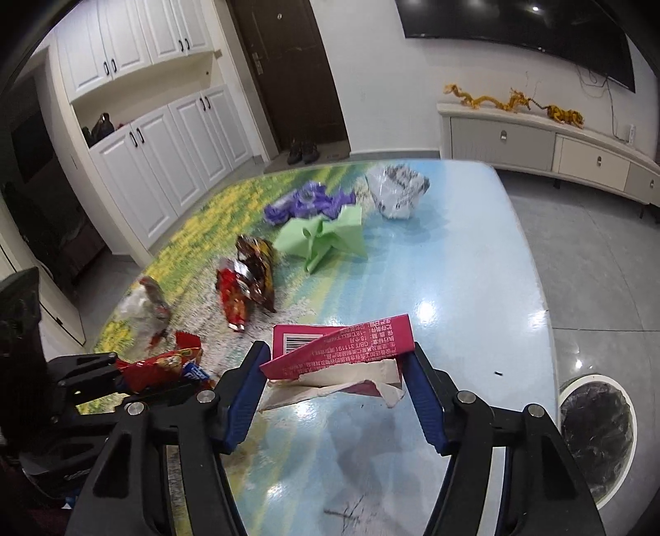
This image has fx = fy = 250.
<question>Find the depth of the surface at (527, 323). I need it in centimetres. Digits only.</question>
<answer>15.8</answer>
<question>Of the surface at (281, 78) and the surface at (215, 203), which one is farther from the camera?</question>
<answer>surface at (281, 78)</answer>
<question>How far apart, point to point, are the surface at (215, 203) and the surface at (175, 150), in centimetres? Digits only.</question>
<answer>157.0</answer>
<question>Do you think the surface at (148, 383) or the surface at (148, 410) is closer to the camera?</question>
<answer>surface at (148, 410)</answer>
